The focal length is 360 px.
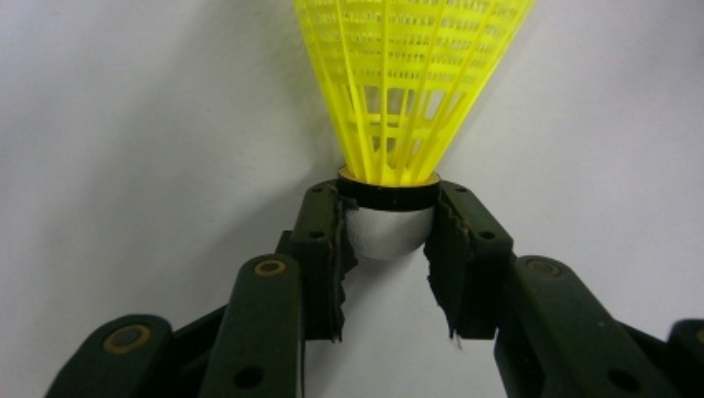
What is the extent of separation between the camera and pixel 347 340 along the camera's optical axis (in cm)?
11.5

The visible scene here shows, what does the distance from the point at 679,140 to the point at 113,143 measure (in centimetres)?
18.8

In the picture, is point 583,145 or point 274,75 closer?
point 274,75

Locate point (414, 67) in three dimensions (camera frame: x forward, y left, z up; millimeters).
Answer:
(70, -12, 26)

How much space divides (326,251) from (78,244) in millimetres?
77

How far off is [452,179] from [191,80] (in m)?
0.083

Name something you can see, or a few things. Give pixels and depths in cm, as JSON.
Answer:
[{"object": "yellow skirt", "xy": [407, 75], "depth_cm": 7.1}]

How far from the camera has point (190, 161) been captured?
0.332ft

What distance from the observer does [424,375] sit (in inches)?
4.78

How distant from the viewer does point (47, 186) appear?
0.095 m

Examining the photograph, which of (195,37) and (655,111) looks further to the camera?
(655,111)

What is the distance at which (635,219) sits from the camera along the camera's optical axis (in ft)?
0.428

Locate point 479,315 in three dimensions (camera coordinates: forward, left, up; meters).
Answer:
(0.071, -0.026, -0.023)

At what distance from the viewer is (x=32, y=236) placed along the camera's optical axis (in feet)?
0.315

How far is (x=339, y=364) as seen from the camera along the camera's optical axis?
0.379ft

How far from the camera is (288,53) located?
0.339 ft

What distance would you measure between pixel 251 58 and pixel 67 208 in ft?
0.213
